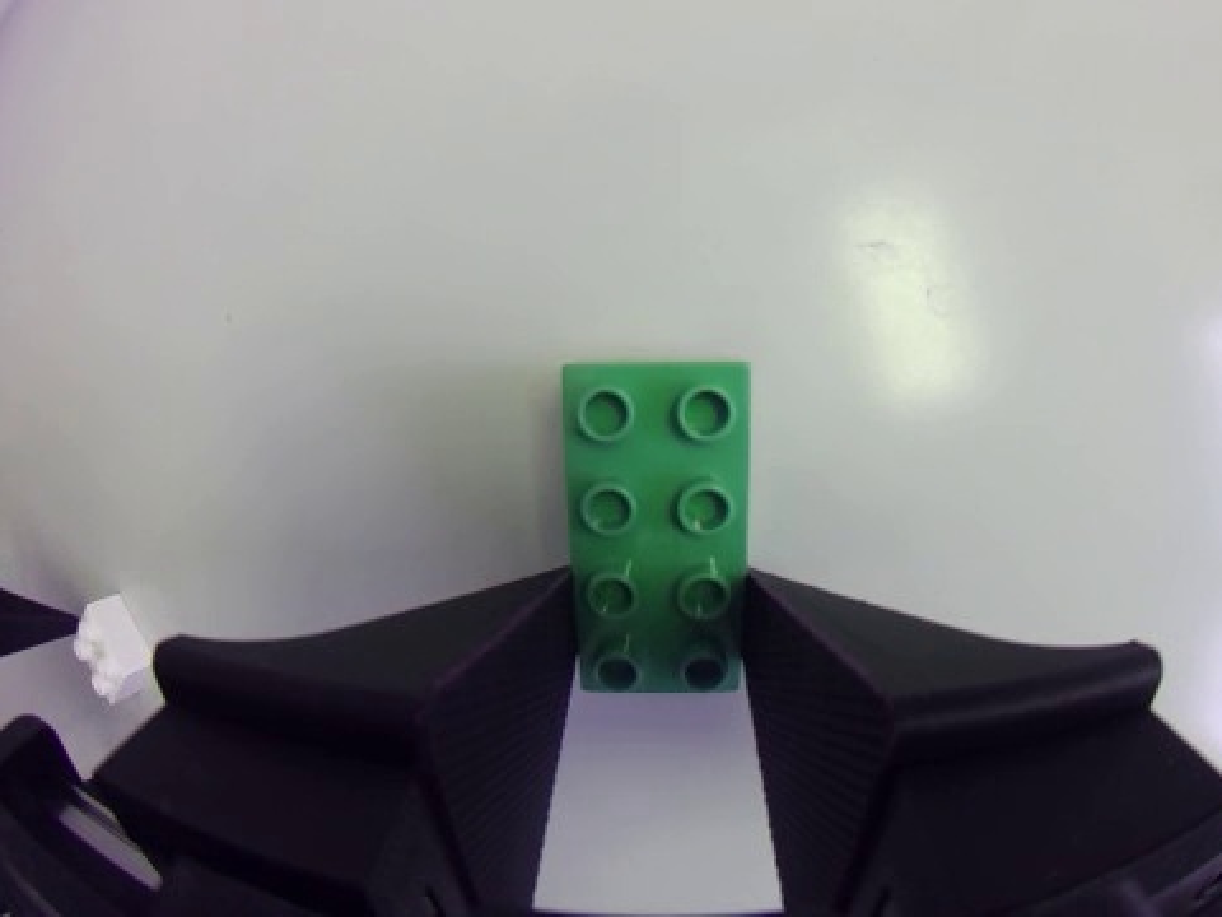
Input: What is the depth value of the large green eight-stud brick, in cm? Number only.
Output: 10.6
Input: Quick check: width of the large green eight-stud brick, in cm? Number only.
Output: 3.3
